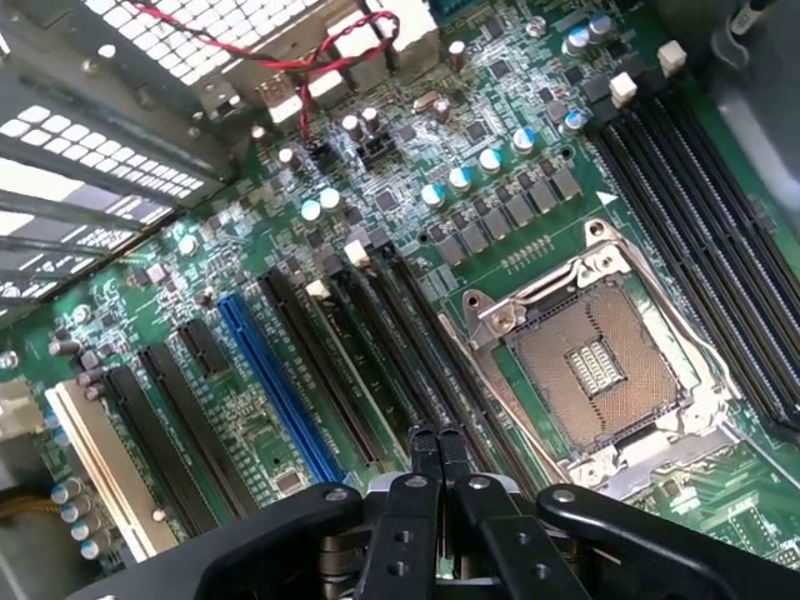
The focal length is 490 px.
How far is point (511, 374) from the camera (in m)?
0.199
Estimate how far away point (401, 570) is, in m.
0.075
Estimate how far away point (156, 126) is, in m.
0.158
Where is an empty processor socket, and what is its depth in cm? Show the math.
Pixel: (599, 365)
Opposite edges: (558, 304), (634, 430)
Span in pixels = √((634 − 558)² + (430 − 304)²) = 147 px
True span ≈ 5.8 cm
Distance from the camera = focal length × true span ÷ span in pixels = 490 × 5.8 ÷ 147 = 19.3 cm
